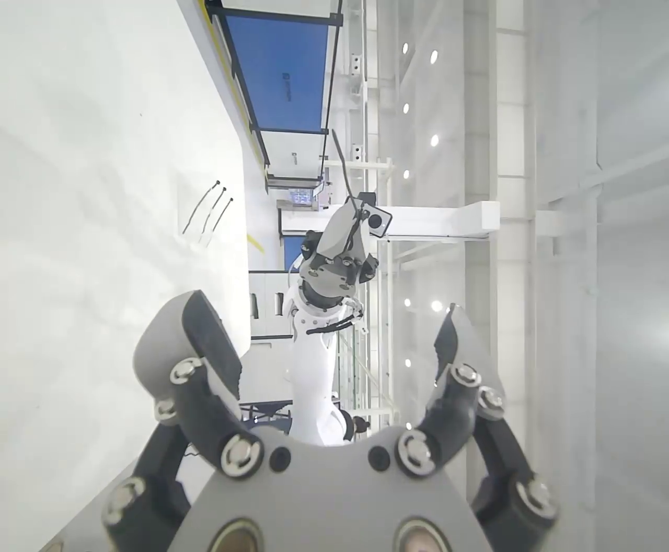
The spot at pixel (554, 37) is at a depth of 2.27 meters.
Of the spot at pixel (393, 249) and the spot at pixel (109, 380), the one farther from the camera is the spot at pixel (393, 249).
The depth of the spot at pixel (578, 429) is 2.19 meters.
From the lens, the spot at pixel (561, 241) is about 2.41 meters away.
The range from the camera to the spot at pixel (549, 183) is 2.50 meters.
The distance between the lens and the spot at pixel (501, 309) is 2.75 meters.
